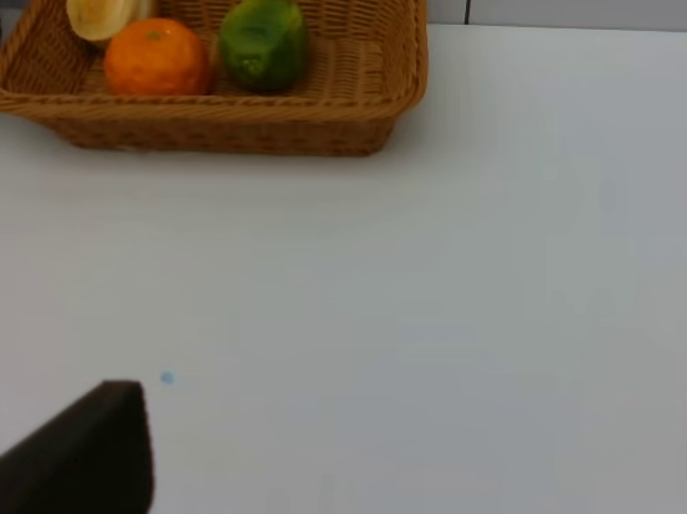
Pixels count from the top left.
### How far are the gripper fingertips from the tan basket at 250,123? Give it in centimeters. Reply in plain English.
The tan basket at 250,123 is 39.9 centimetres away.

